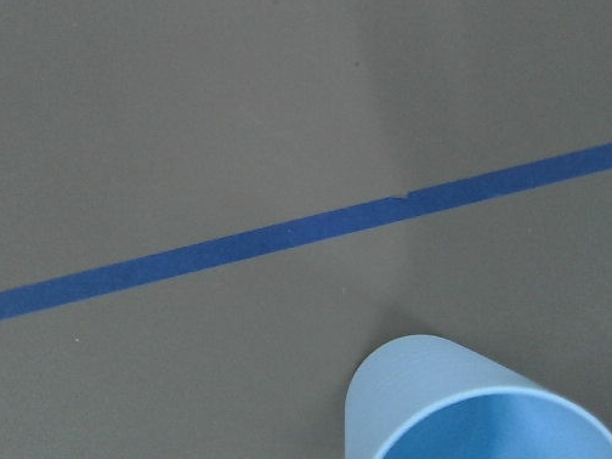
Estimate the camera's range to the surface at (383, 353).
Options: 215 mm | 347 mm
215 mm
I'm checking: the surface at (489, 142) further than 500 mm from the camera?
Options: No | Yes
No
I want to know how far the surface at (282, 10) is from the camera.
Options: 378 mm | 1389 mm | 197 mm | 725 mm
197 mm
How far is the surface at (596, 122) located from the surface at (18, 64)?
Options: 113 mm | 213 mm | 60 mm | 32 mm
213 mm
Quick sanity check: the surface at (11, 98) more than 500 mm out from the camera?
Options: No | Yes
No
